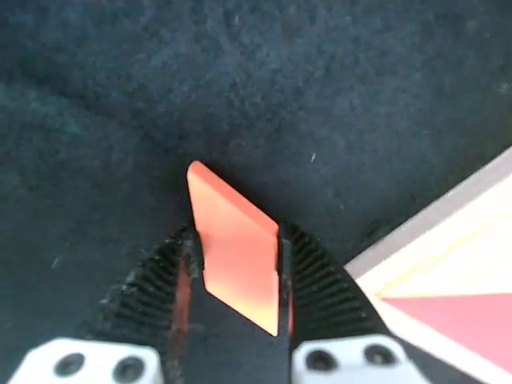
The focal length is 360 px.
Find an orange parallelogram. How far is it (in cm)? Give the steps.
Location: (231, 245)
Edges: (203, 253), (278, 241)
Span in pixels = √((278 - 203)² + (253 - 241)²) = 76 px
True span ≈ 2.5 cm
Depth = focal length × true span / span in pixels = 360 × 2.5 / 76 = 11.8 cm
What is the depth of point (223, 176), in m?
0.108
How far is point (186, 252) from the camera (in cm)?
11.0
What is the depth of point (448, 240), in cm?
11.4
